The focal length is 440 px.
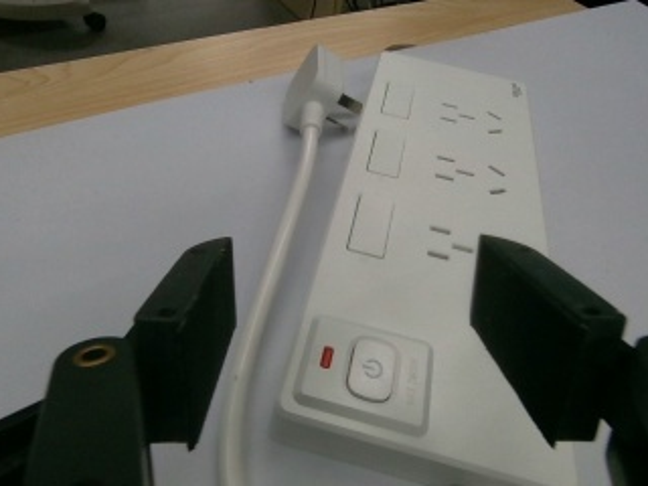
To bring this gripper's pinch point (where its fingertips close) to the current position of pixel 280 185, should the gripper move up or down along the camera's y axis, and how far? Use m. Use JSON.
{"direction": "up", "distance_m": 0.035}

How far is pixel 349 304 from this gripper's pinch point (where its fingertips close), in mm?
34

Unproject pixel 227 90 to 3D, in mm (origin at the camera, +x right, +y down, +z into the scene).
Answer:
(-56, -89, 253)

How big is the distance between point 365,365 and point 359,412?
14 millimetres

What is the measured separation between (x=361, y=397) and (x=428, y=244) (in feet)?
0.218

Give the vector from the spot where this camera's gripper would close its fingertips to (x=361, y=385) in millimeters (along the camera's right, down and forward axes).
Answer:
(5, 33, 12)

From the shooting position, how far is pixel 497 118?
22.6cm

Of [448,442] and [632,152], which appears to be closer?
[448,442]

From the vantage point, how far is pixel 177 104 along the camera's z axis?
0.240m

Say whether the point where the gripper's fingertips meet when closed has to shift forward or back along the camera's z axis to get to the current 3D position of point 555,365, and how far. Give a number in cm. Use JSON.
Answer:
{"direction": "back", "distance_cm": 4.0}

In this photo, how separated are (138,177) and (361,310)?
12.7 centimetres

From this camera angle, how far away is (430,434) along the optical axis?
123mm

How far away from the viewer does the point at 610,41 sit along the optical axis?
1.187 feet

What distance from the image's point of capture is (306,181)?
0.187 meters

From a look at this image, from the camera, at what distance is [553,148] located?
0.259 m

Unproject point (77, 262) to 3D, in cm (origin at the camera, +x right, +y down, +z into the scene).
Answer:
(-9.8, 0.8, 17.1)

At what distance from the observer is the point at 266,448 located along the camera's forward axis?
0.137 meters

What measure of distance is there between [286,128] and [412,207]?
95 millimetres

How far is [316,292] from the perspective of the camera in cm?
14.6

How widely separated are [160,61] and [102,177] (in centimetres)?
13.9

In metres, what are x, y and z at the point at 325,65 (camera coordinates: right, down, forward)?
(0.000, -0.088, 0.219)

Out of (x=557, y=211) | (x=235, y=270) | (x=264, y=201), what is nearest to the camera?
(x=235, y=270)

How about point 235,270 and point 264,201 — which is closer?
point 235,270

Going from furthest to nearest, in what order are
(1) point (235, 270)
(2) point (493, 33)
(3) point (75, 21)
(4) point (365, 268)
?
(3) point (75, 21), (2) point (493, 33), (1) point (235, 270), (4) point (365, 268)

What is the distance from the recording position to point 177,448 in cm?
13.4

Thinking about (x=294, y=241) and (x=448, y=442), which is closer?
(x=448, y=442)

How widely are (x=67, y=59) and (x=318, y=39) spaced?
1385 millimetres
